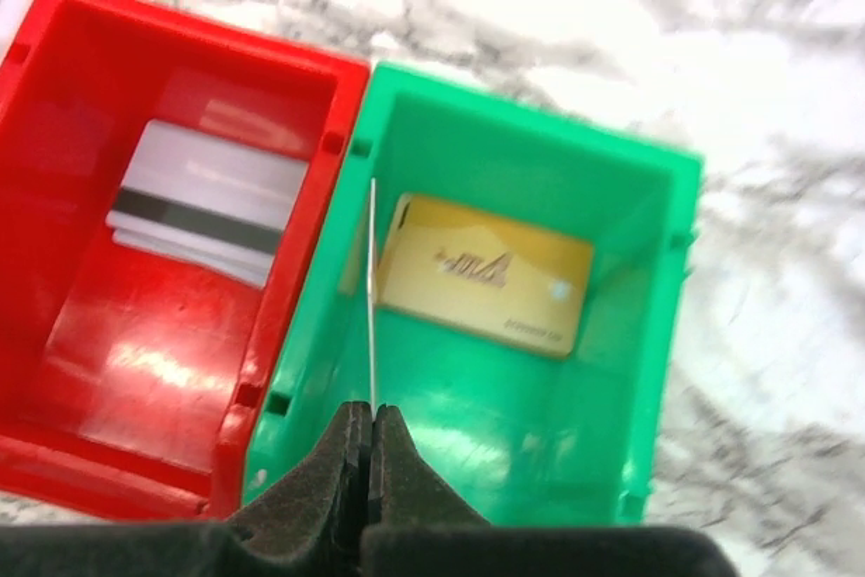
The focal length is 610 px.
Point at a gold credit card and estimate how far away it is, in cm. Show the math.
Location: (486, 274)
Edges: (469, 328), (502, 217)
Size in pixels = √((502 - 469)² + (328 - 217)²) = 116 px
Physical size ≈ 5.4 cm
Depth = focal length · physical size / size in pixels = 610 · 5.4 / 116 = 28.4 cm
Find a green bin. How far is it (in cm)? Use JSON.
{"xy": [531, 424], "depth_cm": 26.4}
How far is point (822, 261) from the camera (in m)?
0.290
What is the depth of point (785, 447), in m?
0.270
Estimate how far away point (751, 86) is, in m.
0.310
